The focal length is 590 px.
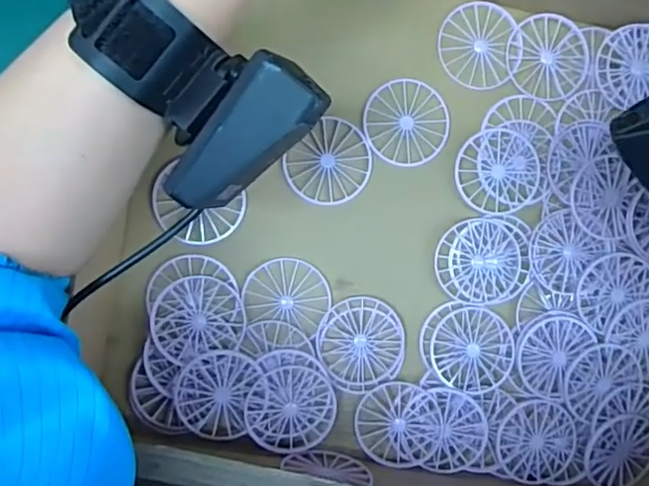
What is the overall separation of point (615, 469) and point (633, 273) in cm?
12.2

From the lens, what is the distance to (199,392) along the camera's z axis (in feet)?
1.094

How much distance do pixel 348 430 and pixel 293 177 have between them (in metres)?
0.153

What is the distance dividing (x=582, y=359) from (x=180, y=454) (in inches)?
9.11

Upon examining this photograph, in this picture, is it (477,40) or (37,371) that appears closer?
(37,371)

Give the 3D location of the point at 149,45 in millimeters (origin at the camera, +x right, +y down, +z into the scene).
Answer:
(-60, -68, 208)

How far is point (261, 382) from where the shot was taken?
33.4 centimetres

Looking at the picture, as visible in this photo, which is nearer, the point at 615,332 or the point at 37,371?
the point at 37,371

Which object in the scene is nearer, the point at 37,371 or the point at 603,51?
the point at 37,371

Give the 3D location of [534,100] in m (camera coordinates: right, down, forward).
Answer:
(0.126, -0.086, 0.346)

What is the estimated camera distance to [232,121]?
22.7 centimetres

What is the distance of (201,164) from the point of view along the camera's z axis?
0.766 feet

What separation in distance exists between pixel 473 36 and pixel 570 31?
0.059 m

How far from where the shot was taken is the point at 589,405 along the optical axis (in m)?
0.345

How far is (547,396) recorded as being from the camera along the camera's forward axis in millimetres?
345

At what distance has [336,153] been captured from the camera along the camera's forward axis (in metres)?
0.341

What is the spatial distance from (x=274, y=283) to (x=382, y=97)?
0.125 meters

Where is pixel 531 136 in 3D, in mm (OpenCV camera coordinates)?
(123, -63, 343)

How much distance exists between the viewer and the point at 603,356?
0.343 meters

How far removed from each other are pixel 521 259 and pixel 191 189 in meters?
0.204

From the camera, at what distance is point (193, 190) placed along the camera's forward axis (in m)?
0.238
